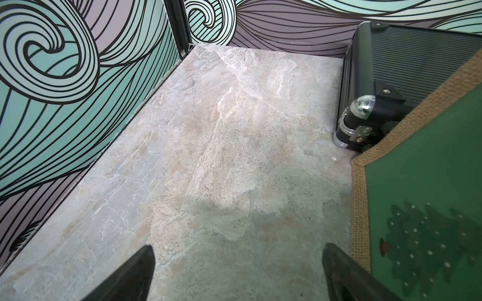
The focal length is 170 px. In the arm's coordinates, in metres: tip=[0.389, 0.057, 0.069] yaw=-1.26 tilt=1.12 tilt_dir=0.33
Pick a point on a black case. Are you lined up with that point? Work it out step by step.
Black case: at (399, 61)
Where the gripper would land if lowered vertically: (240, 263)
Gap right in the picture ≈ 0.196 m
Gap up in the picture ≈ 0.188 m
Picture right, in the arm's axes = (cos(yaw), sin(yaw)) = (cos(-1.26), sin(-1.26)) = (0.306, -0.952)
Picture up, in the arm's axes = (-sin(yaw), cos(yaw)) = (0.952, 0.306)
Move = gap right * picture right + gap up * picture up = 0.196 * (0.306, -0.952) + 0.188 * (0.952, 0.306) = (0.239, -0.129) m
Goal = tip + move = (0.389, 0.057) + (0.239, -0.129) = (0.628, -0.072) m
Distance to move = sqrt(0.239^2 + (-0.129)^2) = 0.272 m
Lined up (within 0.02 m)? 0.272 >= 0.02, so no
